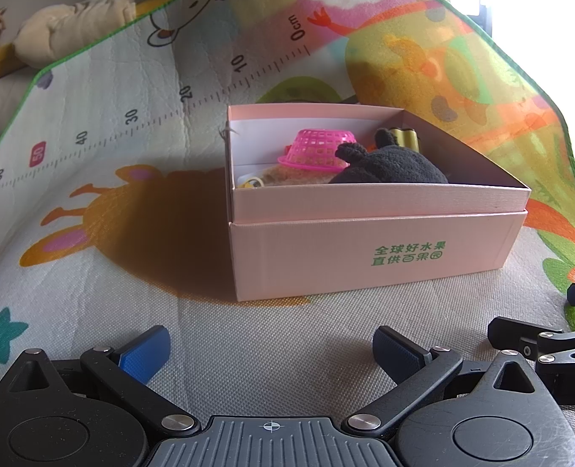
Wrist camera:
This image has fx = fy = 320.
<question>How far back from the lens is the point at (457, 176)? No need to be exact.</question>
<answer>24 cm.</answer>
<question>Work out how much farther the point at (28, 77) lies from the camera than the point at (167, 304) does. No need to be exact.</question>
<answer>48 cm.</answer>
<question>Locate the mat and estimate the distance from the camera (centimetres).</question>
<answer>(100, 236), 21 cm</answer>
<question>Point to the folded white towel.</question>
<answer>I can't spot any folded white towel.</answer>
<question>Locate a pink box and estimate the distance from the camera (centimetres).</question>
<answer>(375, 254), 17 cm</answer>
